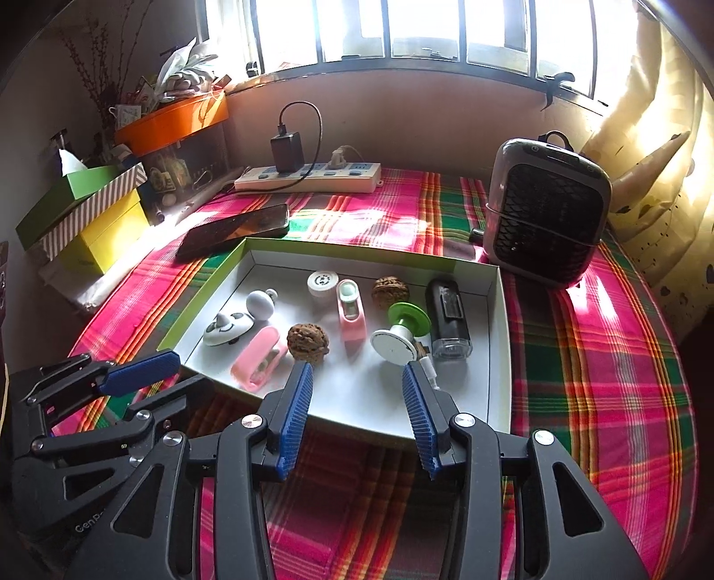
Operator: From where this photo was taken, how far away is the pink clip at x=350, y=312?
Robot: around 8.1 inches
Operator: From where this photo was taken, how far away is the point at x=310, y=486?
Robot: around 5.3 inches
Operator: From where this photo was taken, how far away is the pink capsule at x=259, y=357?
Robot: around 6.8 inches
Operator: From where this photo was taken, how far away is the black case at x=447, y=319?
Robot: around 7.3 inches
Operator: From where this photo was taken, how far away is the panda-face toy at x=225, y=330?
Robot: around 7.6 inches
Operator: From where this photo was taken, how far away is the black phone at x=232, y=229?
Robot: around 12.8 inches
